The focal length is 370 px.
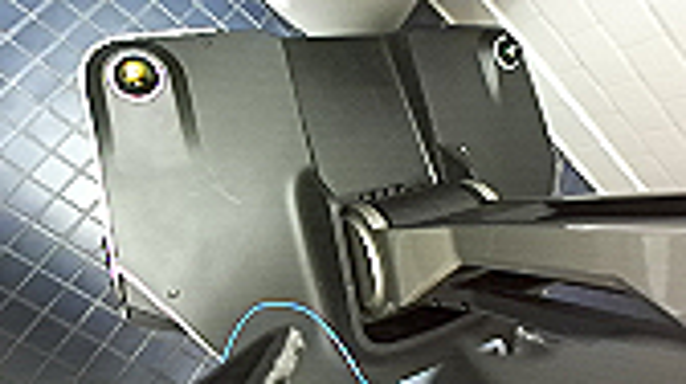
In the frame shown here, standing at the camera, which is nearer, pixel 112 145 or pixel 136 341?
pixel 112 145

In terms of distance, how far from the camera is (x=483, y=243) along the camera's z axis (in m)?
0.26

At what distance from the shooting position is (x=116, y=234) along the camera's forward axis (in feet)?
1.18

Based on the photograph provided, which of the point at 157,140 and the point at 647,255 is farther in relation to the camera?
the point at 157,140

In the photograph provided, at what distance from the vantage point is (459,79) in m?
0.56

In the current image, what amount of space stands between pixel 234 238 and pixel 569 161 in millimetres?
1040

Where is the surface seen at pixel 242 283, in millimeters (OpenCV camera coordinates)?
(-102, 88, 393)

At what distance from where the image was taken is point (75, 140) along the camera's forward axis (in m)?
0.61

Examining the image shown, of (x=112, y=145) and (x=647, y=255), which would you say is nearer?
(x=647, y=255)

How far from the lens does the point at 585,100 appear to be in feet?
2.94

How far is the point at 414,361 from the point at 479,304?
0.678ft

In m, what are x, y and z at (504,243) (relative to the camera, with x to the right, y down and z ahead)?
(0.110, 0.027, 0.239)

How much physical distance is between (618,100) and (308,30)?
2.392 ft

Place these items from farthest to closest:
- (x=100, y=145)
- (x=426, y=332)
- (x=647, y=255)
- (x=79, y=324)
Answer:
1. (x=79, y=324)
2. (x=426, y=332)
3. (x=100, y=145)
4. (x=647, y=255)

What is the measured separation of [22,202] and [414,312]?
0.63 metres

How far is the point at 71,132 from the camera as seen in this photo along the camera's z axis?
605 millimetres

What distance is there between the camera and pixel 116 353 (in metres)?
0.62

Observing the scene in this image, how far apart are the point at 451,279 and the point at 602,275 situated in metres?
0.13

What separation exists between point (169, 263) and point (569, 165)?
109.9cm

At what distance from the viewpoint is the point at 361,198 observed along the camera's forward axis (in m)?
0.49

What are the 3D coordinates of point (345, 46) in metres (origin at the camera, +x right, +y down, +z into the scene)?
(0.012, -0.233, 0.548)

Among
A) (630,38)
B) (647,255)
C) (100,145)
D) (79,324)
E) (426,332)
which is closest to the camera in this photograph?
(647,255)

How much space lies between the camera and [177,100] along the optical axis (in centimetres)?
39.9
